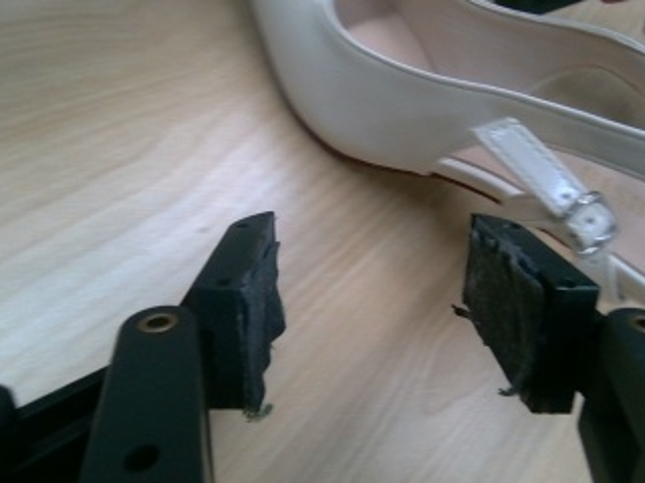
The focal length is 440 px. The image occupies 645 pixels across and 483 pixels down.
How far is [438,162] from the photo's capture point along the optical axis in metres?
0.14

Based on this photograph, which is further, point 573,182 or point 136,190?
point 136,190

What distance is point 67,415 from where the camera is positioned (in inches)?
2.59

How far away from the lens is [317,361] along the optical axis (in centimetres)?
14.0

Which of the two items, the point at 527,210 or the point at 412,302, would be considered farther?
the point at 412,302

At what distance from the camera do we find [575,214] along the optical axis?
0.343ft

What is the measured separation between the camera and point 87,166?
0.437 feet

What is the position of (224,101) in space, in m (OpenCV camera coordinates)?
(-0.036, -0.051, 0.160)

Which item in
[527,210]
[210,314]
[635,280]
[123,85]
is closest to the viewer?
[210,314]

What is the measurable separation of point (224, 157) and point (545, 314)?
114 mm

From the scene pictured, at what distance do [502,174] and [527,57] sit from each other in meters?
0.06

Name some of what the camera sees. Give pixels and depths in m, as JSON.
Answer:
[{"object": "thin heel strap", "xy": [547, 182], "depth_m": 0.104}]

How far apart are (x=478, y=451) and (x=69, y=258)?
0.14m

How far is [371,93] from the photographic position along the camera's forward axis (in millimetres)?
139

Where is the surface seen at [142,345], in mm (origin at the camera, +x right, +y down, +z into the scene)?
(-27, 16, 66)

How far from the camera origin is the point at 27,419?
0.06m

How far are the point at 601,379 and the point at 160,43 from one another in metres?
0.17

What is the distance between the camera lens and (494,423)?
15.6 cm
